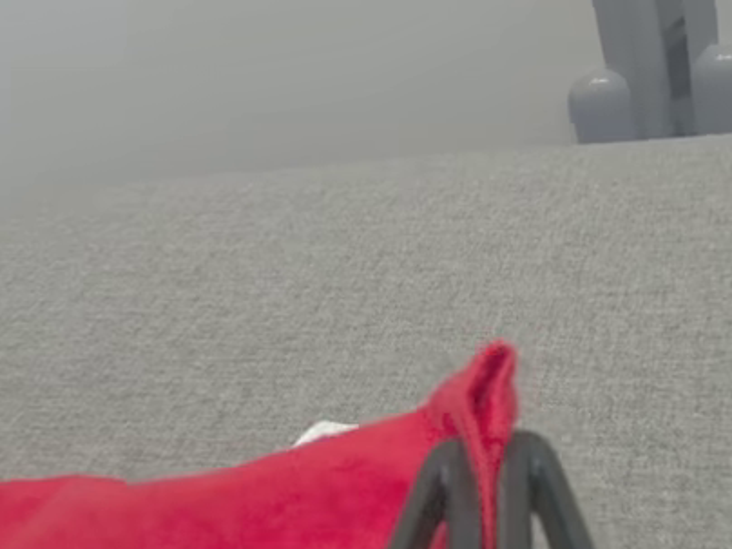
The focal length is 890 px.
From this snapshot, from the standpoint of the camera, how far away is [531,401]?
18.7 cm

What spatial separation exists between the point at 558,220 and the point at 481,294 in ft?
0.12

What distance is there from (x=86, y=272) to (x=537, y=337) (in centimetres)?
16.8

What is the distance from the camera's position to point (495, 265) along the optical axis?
235mm

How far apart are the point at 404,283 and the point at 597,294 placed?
5.4 centimetres

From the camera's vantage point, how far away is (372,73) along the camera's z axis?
0.61 m

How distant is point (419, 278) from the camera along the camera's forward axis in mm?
241

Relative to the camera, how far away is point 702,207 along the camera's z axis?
0.760ft

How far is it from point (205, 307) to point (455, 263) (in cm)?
7.4

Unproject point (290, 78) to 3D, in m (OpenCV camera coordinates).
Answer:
(-0.049, -0.133, 0.641)

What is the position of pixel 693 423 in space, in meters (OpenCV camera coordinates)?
(0.064, 0.029, 0.168)

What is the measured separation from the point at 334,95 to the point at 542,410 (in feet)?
1.58

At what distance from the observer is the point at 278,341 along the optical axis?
0.781ft

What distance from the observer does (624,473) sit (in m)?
0.16

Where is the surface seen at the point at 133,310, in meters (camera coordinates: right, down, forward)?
(-0.068, 0.011, 0.277)

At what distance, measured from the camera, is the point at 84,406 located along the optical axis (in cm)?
24.2

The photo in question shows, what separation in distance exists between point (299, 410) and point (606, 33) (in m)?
0.41

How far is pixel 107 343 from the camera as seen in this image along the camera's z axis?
0.870 feet
